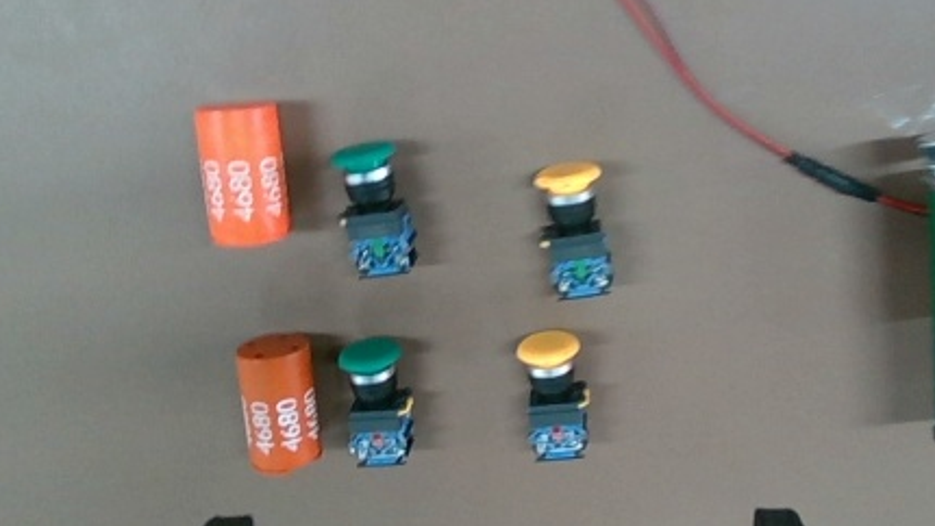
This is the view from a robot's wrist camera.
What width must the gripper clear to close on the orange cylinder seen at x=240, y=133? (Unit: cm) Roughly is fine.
4 centimetres
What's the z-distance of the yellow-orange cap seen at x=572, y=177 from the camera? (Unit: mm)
492 millimetres
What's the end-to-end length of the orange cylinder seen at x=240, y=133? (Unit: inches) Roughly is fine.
3 inches
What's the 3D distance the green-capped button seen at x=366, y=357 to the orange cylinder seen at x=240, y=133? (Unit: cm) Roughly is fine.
16 centimetres
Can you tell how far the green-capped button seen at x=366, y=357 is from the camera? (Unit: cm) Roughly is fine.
53 centimetres
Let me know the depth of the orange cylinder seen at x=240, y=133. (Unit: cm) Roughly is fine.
48 centimetres
